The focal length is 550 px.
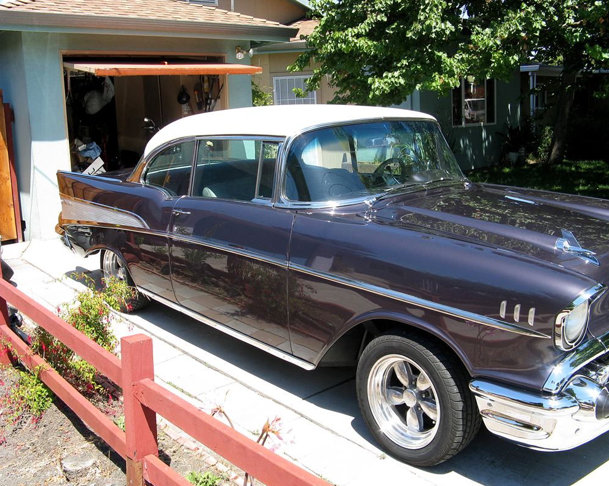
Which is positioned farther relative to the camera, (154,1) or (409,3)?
(154,1)

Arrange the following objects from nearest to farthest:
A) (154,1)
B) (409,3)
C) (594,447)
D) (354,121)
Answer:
1. (594,447)
2. (354,121)
3. (409,3)
4. (154,1)

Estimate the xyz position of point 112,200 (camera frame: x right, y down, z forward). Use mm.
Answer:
(-1763, -387, 5062)

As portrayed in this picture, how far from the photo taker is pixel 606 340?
8.59 ft

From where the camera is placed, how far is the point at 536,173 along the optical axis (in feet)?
40.7

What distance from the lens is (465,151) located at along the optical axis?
1432cm

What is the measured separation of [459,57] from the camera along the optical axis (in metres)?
8.10

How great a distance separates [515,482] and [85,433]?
8.26 ft

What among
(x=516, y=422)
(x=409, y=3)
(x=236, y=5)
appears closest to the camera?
(x=516, y=422)

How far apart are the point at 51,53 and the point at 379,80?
15.9 ft

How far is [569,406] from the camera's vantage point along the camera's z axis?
2.37 meters

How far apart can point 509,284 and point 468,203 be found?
118 cm

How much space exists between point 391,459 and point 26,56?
7614 millimetres

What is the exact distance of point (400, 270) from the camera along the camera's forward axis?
2845 millimetres

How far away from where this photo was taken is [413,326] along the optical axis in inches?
114

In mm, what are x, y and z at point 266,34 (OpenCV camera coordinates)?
(-686, -3771, 9915)

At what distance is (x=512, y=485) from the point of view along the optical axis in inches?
110

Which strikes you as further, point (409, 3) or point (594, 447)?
point (409, 3)

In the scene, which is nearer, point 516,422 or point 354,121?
point 516,422

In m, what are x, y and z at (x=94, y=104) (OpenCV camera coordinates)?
(-4.22, -2.80, 11.05)

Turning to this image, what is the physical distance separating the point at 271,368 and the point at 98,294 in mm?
1374

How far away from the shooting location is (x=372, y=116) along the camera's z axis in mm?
3876

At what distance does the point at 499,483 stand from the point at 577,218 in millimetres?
1644
